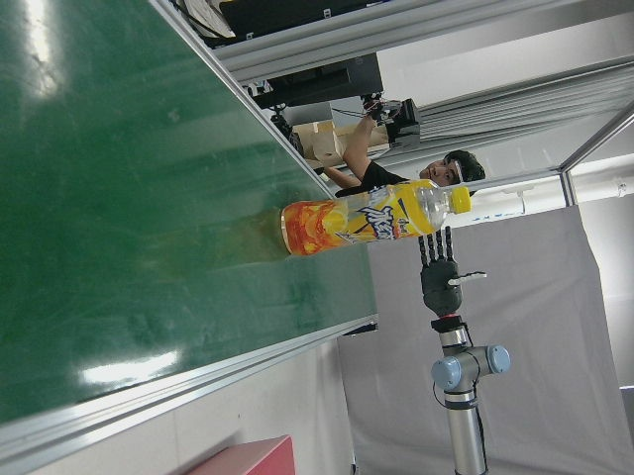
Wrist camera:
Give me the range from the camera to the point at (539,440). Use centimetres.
154.8 centimetres
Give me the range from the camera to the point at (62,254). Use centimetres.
19.7 centimetres
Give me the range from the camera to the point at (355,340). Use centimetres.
175.9 centimetres
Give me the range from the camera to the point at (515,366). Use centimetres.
161.2 centimetres
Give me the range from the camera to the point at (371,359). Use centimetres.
173.3 centimetres
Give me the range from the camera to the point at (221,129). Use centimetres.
41.8 centimetres
